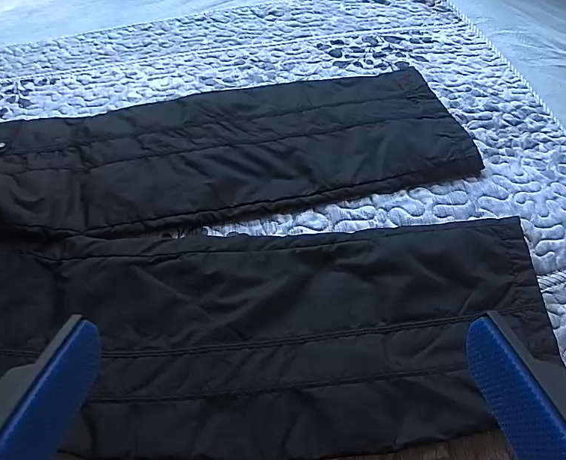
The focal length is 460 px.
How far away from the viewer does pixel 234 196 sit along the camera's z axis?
18.53 inches

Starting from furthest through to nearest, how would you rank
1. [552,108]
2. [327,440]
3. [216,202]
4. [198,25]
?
[198,25]
[552,108]
[216,202]
[327,440]

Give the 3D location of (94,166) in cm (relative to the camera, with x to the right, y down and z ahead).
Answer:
(-22.3, -7.1, 50.4)

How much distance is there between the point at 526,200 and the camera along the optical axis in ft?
1.502

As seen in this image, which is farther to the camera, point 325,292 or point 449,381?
point 325,292

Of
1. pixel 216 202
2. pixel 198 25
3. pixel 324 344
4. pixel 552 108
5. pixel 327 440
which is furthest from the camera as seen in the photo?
pixel 198 25

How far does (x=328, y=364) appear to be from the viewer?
362 millimetres

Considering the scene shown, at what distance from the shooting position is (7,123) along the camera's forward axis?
55.9cm

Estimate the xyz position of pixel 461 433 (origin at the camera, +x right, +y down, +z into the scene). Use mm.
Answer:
(140, 165, 320)

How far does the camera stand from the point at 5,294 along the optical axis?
39.1 centimetres

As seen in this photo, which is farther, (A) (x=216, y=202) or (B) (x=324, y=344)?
(A) (x=216, y=202)

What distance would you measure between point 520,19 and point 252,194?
68.3 centimetres

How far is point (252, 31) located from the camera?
0.725m

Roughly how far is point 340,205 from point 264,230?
0.081m

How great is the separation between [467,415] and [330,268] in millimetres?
181

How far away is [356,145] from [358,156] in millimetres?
18

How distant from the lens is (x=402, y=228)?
0.439 metres

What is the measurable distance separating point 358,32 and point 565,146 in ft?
1.268

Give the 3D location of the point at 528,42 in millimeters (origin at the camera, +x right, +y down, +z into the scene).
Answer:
(447, -329, 691)

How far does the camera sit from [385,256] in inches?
16.56

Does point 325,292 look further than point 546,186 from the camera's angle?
No

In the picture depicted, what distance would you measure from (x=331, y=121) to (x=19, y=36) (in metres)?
0.690

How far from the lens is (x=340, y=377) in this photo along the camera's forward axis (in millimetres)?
355
